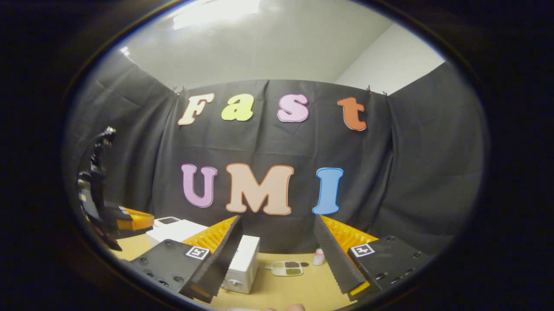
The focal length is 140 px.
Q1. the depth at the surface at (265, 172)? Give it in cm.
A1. 76.4 cm.

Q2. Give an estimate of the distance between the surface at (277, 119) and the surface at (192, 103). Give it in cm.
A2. 71.4 cm.

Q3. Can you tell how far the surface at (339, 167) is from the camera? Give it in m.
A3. 0.750 m.

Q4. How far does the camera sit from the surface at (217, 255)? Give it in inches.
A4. 2.5 in.

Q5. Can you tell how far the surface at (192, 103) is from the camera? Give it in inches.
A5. 34.2 in.

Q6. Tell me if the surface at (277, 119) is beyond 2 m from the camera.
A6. No.

